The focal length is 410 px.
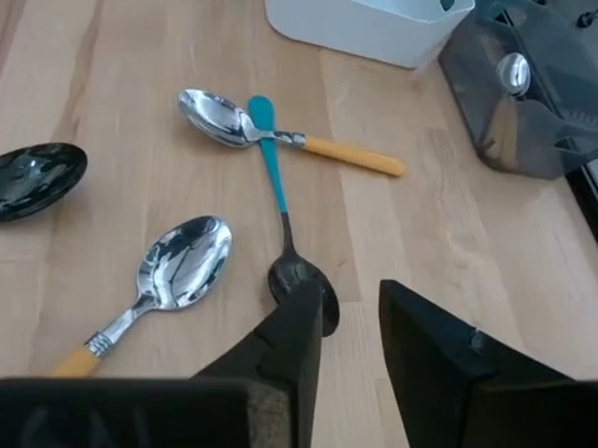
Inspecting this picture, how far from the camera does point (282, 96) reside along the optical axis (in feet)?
1.131

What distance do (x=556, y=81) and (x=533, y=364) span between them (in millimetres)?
530

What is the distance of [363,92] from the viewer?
389 millimetres

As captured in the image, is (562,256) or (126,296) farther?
(562,256)

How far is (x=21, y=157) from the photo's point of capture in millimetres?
217

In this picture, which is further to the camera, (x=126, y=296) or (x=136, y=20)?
(x=136, y=20)

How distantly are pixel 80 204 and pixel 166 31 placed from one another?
0.569 feet

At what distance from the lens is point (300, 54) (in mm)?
382

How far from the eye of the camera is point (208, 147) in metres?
0.291

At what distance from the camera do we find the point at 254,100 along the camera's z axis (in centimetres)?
32.5

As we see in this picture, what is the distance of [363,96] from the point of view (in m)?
0.386

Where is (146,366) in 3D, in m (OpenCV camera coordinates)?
(-0.079, 0.074, 0.209)

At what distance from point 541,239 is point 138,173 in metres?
0.362

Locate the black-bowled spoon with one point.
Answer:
(282, 213)

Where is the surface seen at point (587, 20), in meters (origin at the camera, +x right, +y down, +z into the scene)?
(2.376, -1.679, 3.242)

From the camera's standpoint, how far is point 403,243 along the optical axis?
1.035 feet

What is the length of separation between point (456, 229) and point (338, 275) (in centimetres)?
13.1

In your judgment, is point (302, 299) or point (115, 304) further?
point (115, 304)
